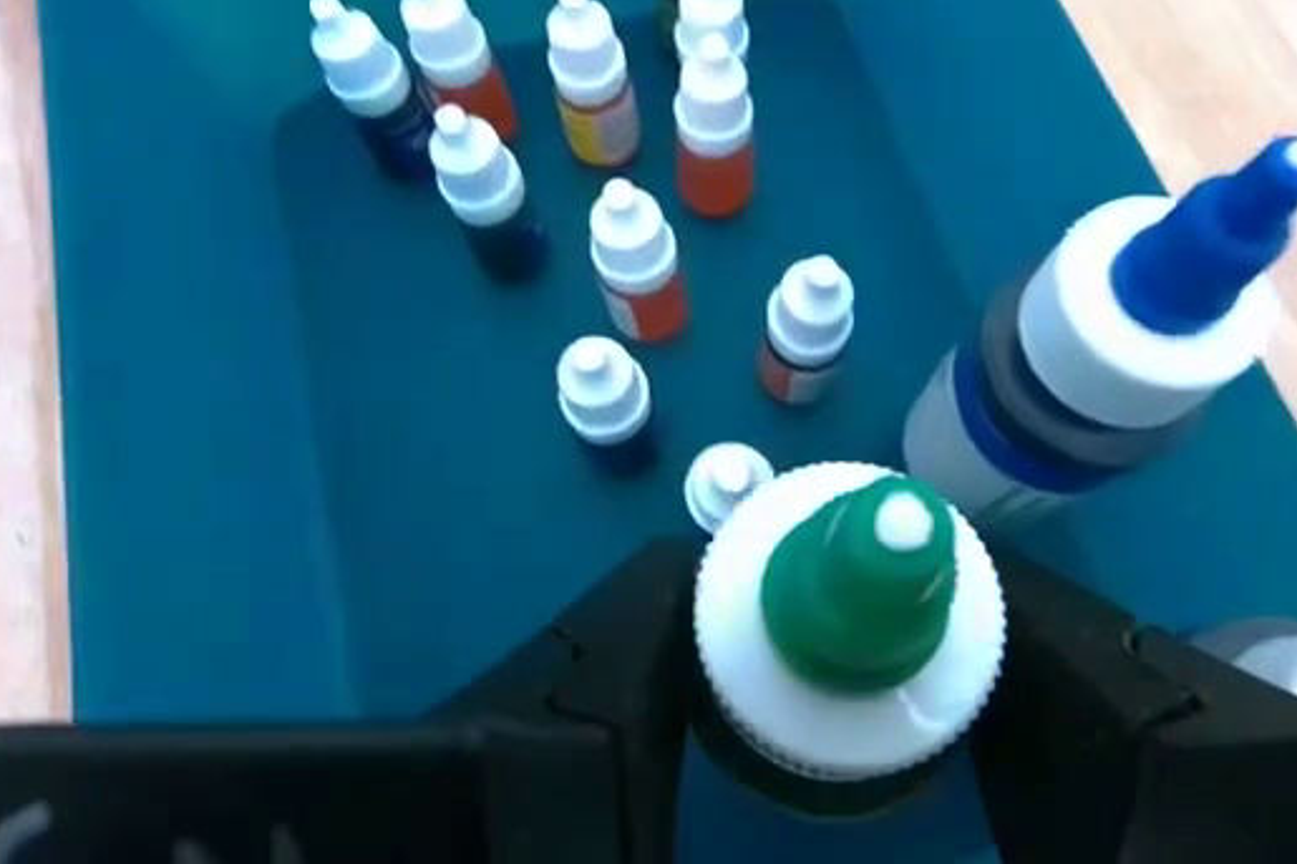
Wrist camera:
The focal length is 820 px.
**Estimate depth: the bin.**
From the lens, the bin is about 19.3 cm away.

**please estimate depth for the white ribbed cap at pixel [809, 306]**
The white ribbed cap at pixel [809, 306] lies at roughly 15.9 cm from the camera.

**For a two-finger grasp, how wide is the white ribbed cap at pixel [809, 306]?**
The white ribbed cap at pixel [809, 306] is roughly 1.7 cm across.

